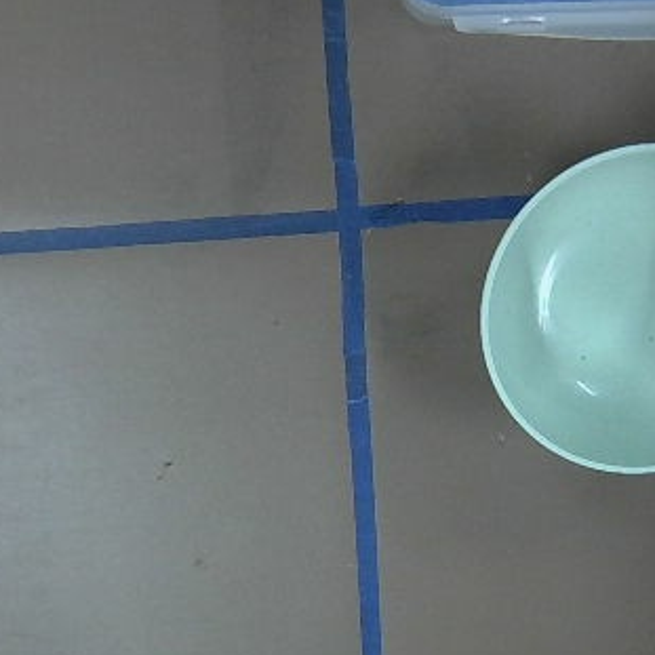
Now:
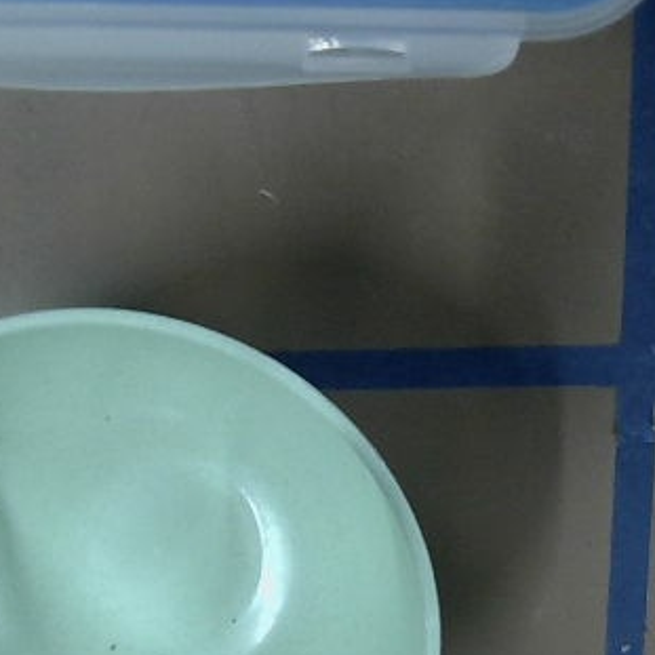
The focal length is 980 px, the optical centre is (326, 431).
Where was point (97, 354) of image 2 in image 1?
[604, 182]
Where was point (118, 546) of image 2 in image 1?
[589, 298]
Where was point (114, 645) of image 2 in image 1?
[583, 357]
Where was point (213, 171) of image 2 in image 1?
[649, 87]
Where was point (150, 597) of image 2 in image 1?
[605, 327]
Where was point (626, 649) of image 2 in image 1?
out of view
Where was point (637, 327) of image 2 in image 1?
out of view
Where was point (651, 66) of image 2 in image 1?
out of view
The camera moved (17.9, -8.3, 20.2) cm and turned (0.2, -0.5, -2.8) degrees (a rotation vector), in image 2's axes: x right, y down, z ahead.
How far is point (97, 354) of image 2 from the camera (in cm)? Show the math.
Match in image 1: (604, 182)
Lens distortion: small
With the camera's turn undone = (604, 182) rotated by (-0.2, 0.5, 2.8) degrees = (625, 199)
Shift in x = 625 - 97 = 528 px
Pixels from centre = 625 - 326 = 299 px
Depth = (focal length · move right - pixels from centre · move ahead) / shift = (980 · 17.9 - 299 · 20.2) / 528 = (17542 - 6039.8) / 528 = 11502.2 / 528 = 21.8 cm
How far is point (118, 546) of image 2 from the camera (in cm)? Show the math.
Match in image 1: (589, 298)
Lens distortion: small
With the camera's turn undone = (589, 298) rotated by (-0.2, 0.5, 2.8) degrees = (604, 314)
Shift in x = 604 - 118 = 486 px
Pixels from centre = 604 - 326 = 278 px
Depth = (focal length · move right - pixels from centre · move ahead) / shift = (980 · 17.9 - 278 · 20.2) / 486 = (17542 - 5615.6) / 486 = 11926.4 / 486 = 24.5 cm
